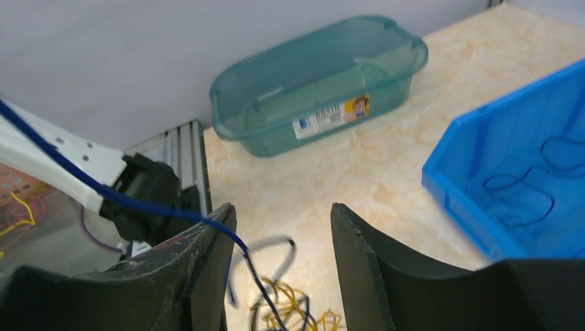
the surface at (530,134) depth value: 35.1 centimeters.
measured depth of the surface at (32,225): 56.4 centimeters.
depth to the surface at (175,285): 6.9 centimeters.
